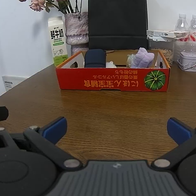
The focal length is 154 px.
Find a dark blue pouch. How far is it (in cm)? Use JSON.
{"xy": [95, 58], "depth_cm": 49.6}
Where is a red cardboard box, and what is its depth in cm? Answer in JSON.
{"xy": [113, 80], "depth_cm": 42.9}
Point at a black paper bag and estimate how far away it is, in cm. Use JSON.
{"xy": [117, 18], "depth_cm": 59.6}
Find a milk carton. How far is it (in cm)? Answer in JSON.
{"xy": [57, 40], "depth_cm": 65.7}
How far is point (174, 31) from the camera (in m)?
0.546
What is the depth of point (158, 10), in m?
0.637
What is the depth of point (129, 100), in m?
0.396
